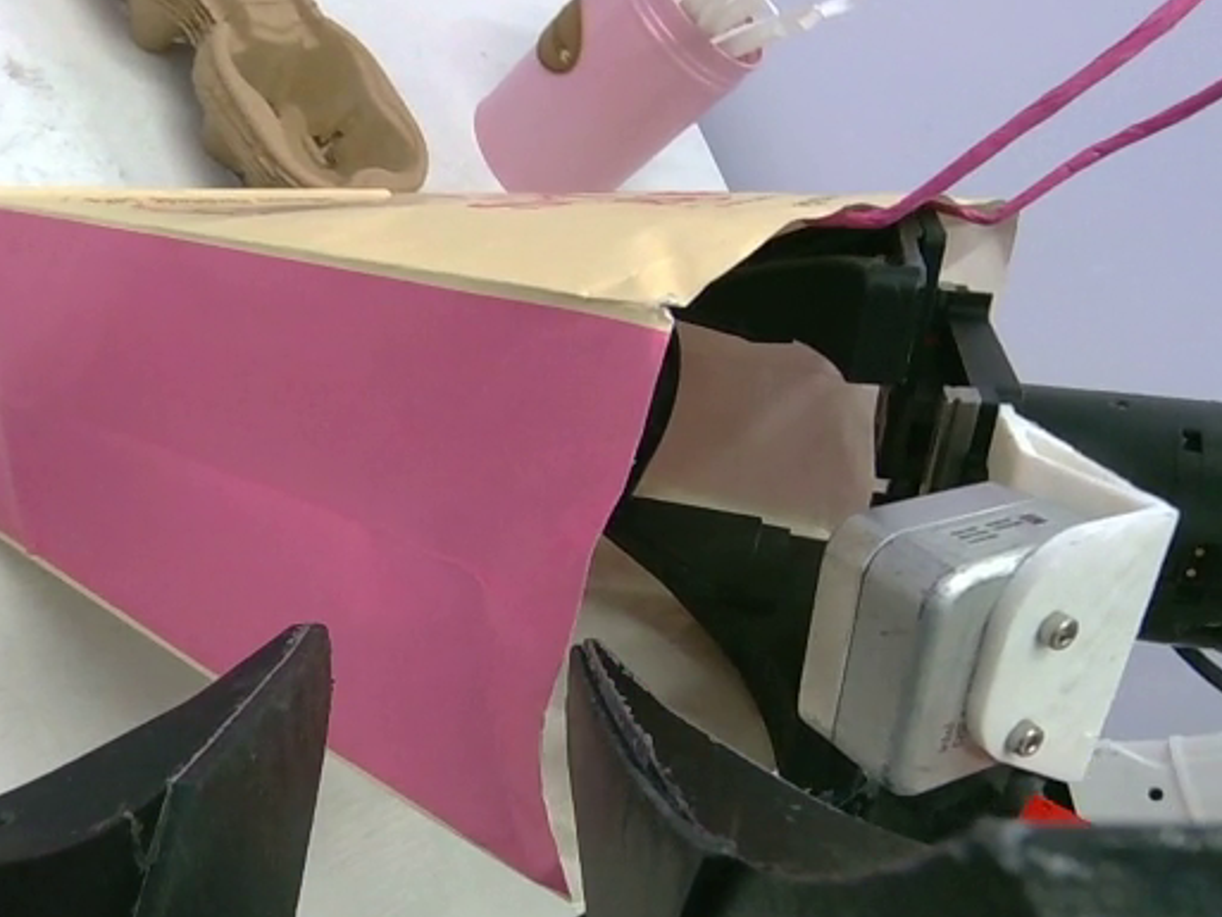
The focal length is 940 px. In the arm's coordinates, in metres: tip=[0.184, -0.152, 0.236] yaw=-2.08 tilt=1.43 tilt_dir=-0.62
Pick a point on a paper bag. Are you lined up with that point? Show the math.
Paper bag: pixel (256, 413)
Going straight down, the gripper lands at: (36, 851)
Gap right in the picture ≈ -0.022 m (as if seen from straight overhead; perspective puts the point's pixel right of the landing spot)
Gap up in the picture ≈ 0.059 m
Picture right, in the arm's axes = (cos(yaw), sin(yaw)) = (cos(-2.08), sin(-2.08)) = (-0.487, -0.873)
Picture up, in the arm's axes = (-sin(yaw), cos(yaw)) = (0.873, -0.487)
Move = gap right × picture right + gap up × picture up = -0.022 × (-0.487, -0.873) + 0.059 × (0.873, -0.487) = (0.062, -0.010) m
New position = tip + move = (0.184, -0.152) + (0.062, -0.010) = (0.246, -0.162) m
Length of the move = √(0.062² + (-0.010)²) = 0.063 m
Lined up (within 0.02 m)? 0.063 ≥ 0.02, so no
